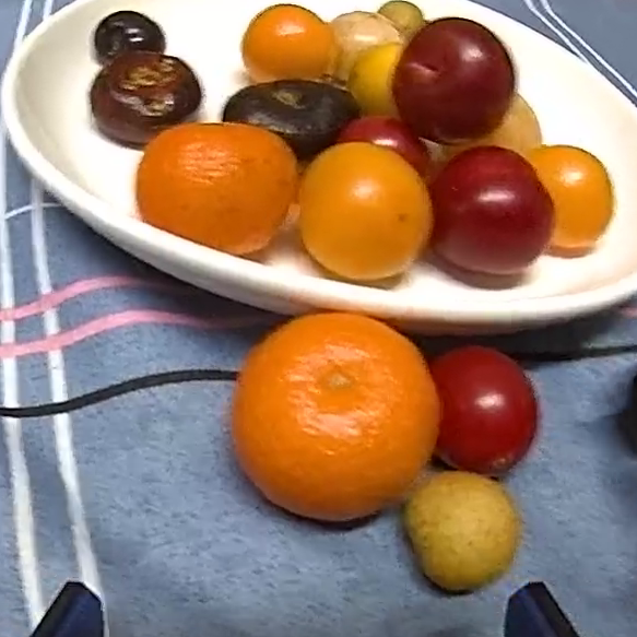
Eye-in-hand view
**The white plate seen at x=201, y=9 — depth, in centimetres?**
About 26.8 centimetres

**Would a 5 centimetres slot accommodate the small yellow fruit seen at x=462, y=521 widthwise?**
Yep

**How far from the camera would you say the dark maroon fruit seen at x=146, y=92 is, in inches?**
About 8.1 inches

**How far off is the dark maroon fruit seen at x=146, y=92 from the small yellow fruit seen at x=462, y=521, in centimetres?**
About 17.3 centimetres

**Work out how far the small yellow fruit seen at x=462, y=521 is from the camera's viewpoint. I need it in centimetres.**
About 13.6 centimetres

